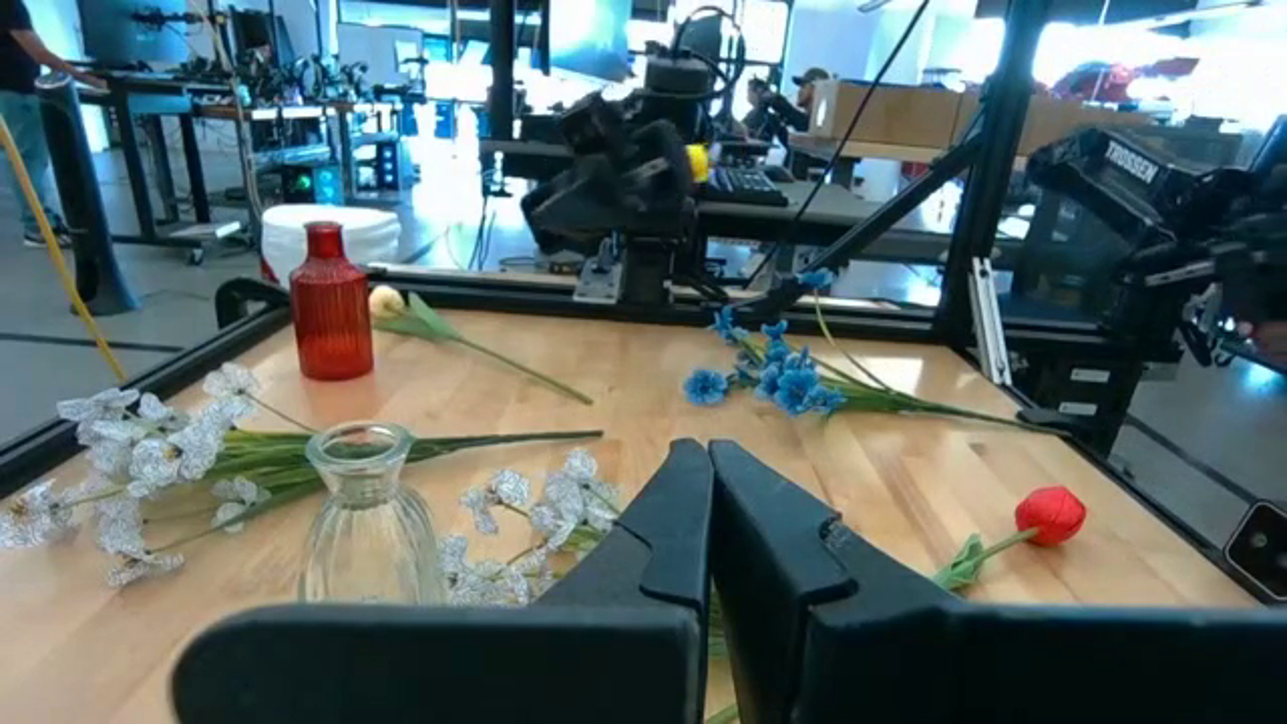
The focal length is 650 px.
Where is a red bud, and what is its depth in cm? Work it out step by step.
Position in the image: (1052, 511)
Opposite edges: (1036, 530), (1073, 493)
Span in the image = √((1073 - 1036)² + (530 - 493)²) = 52 px
True span ≈ 3.3 cm
Depth = focal length · true span / span in the image = 650 · 3.3 / 52 = 41.2 cm
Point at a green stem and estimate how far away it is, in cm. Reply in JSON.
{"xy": [463, 340], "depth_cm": 65.5}
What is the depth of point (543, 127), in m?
1.316
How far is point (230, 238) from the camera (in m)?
4.150
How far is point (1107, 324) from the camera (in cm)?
80.6
